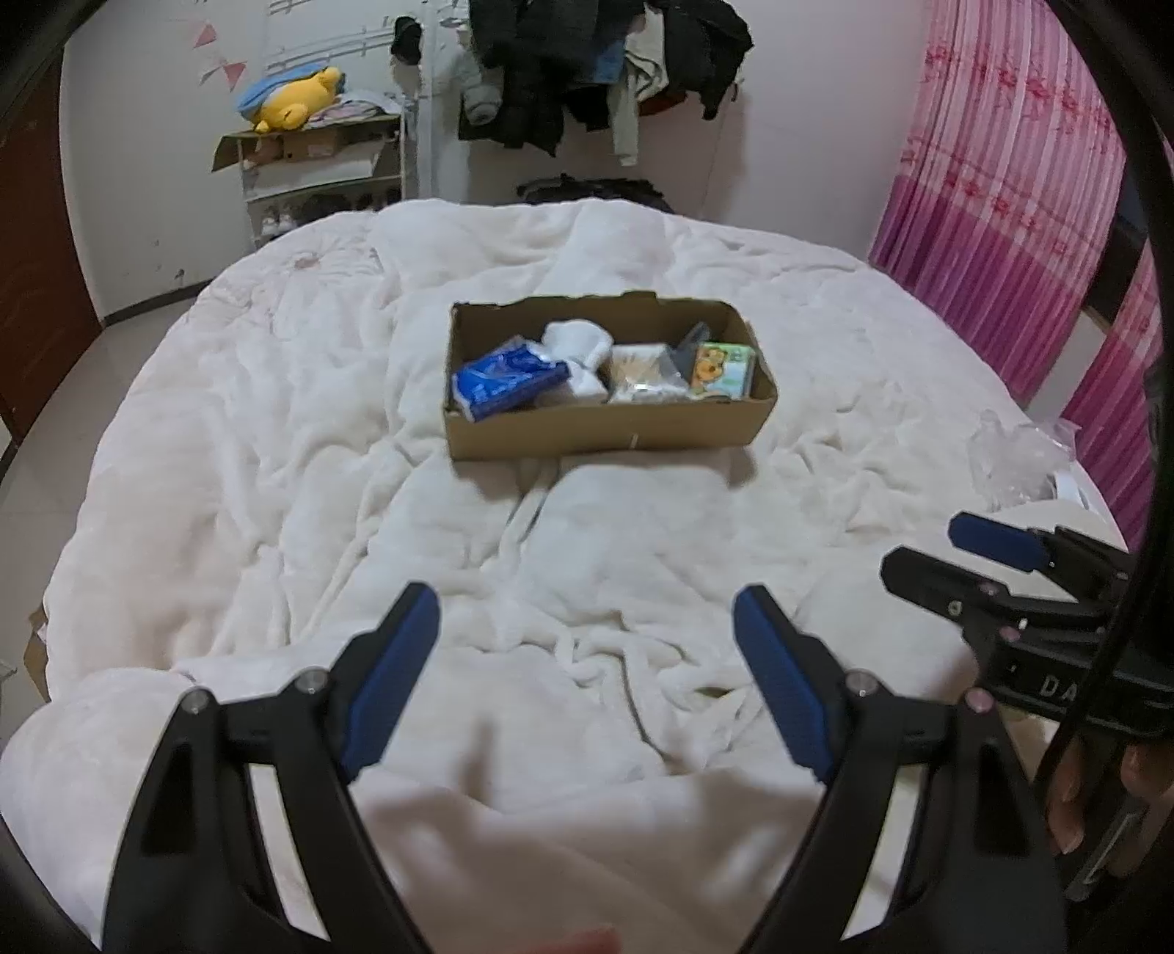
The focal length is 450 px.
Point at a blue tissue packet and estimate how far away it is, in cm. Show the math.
Pixel: (503, 379)
Opposite edges: (457, 404), (541, 358)
Size in the image = √((541 - 457)² + (404 - 358)²) = 96 px
Actual size ≈ 6.5 cm
Distance from the camera = focal length × actual size / size in the image = 450 × 6.5 / 96 = 30.5 cm
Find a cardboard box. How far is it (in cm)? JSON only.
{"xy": [637, 316], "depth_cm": 39.5}
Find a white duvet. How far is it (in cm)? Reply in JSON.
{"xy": [585, 763], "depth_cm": 19.3}
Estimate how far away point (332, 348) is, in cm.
46.6
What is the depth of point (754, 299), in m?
0.706
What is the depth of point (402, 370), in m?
0.418
